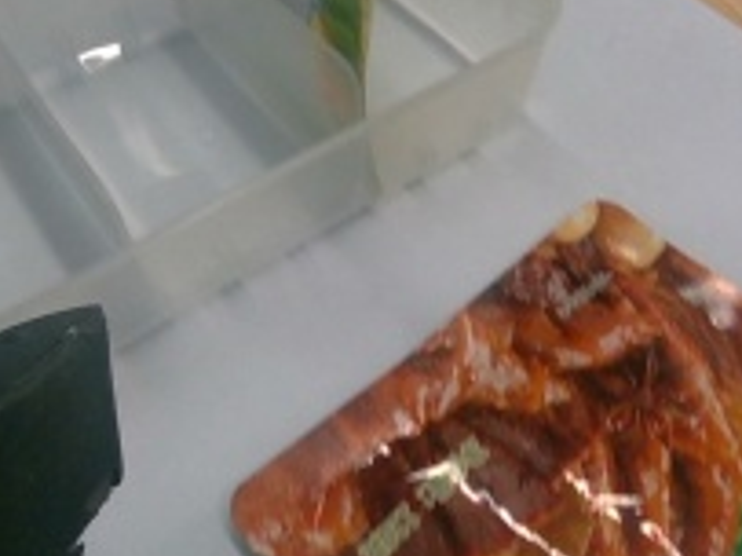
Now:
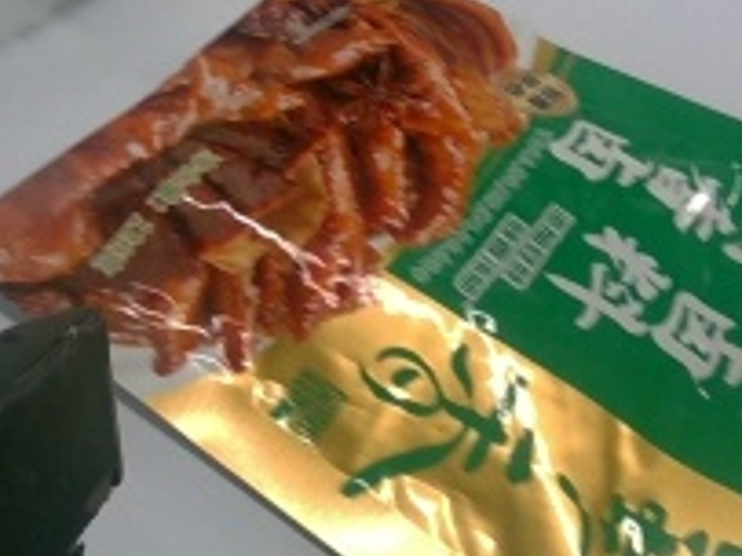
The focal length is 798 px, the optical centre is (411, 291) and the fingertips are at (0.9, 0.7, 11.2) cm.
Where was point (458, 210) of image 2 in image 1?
out of view
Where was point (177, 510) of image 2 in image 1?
out of view
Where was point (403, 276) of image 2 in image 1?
out of view
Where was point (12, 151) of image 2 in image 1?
[279, 391]
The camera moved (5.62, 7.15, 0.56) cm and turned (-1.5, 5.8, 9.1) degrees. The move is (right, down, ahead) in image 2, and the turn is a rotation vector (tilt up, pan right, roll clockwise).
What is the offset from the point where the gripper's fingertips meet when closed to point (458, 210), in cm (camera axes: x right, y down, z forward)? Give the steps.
Same point in image 1: out of view, so can't triangulate
Estimated depth: about 20.4 cm
Right of the camera = (x - centre x) * depth / focal length = (458 - 411) * 20.4 / 798 = 1.2 cm
Down from the camera = (y - centre y) * depth / focal length = (210 - 291) * 20.4 / 798 = -2.1 cm
From the fingertips = (right, down, depth) - fingertips = (1.2, -2.1, 20.4) - (0.9, 0.7, 11.2) = (0.3, -2.8, 9.2) cm
Would the fingertips close on that exact spot? no
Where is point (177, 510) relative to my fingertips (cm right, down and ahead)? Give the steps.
Same point in image 1: out of view, so can't triangulate
Estimated depth: about 17.5 cm
Right of the camera = (x - centre x) * depth / focal length = (177 - 411) * 17.5 / 798 = -5.1 cm
Down from the camera = (y - centre y) * depth / focal length = (510 - 291) * 17.5 / 798 = 4.8 cm
From the fingertips = (right, down, depth) - fingertips = (-5.1, 4.8, 17.5) - (0.9, 0.7, 11.2) = (-6.0, 4.1, 6.3) cm
Would the fingertips close on that exact spot? no
